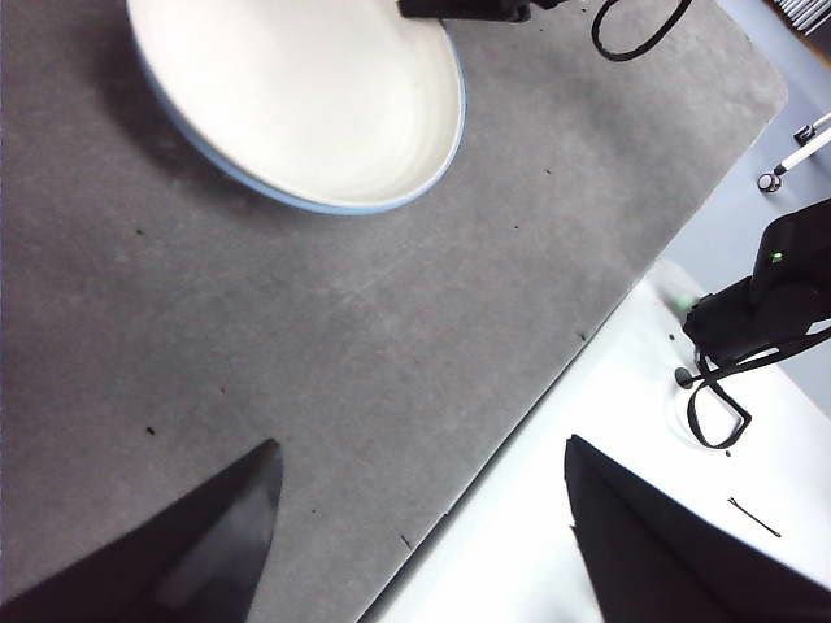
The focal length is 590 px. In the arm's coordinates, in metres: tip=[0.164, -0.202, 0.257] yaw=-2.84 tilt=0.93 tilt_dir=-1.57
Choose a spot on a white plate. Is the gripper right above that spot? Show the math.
White plate: pixel (299, 96)
Where the gripper would land: (265, 572)
Error right in the image ≈ -0.021 m (measured parallel to the ground, though from here the point appears right of the landing spot)
Error up in the image ≈ 0.321 m
Image right, in the arm's axes = (cos(yaw), sin(yaw)) = (cos(-2.84), sin(-2.84)) = (-0.955, -0.297)
Image up, in the arm's axes = (-sin(yaw), cos(yaw)) = (0.297, -0.955)
Move = error right · image right + error up · image up = -0.021 · (-0.955, -0.297) + 0.321 · (0.297, -0.955) = (0.115, -0.300) m
Goal = tip + move = (0.164, -0.202) + (0.115, -0.300) = (0.279, -0.502) m
Length of the move = √(0.115² + (-0.300)²) = 0.321 m
Lined up (within 0.02 m)? 0.321 ≥ 0.02, so no
